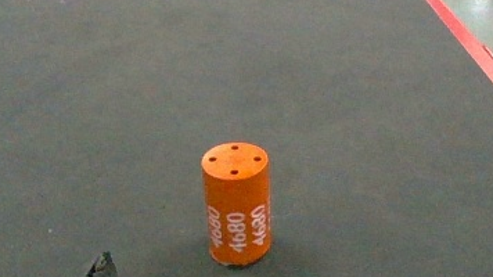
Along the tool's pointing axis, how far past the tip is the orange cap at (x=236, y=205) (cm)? approx. 21.6 cm
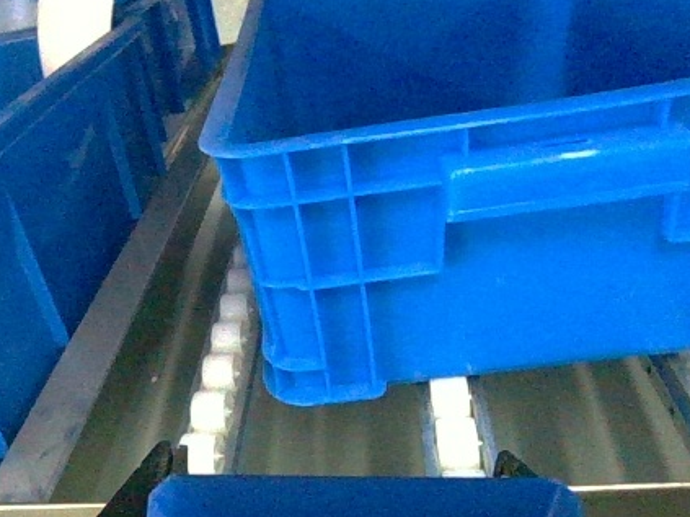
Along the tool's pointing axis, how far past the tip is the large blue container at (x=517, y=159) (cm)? approx. 19.9 cm
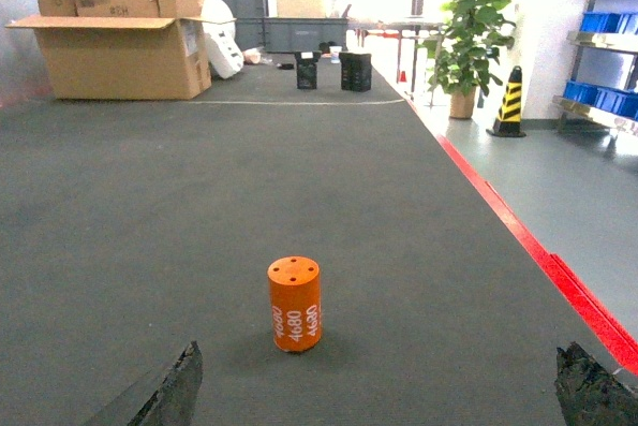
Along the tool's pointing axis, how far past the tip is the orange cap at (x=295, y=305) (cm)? approx. 21.5 cm
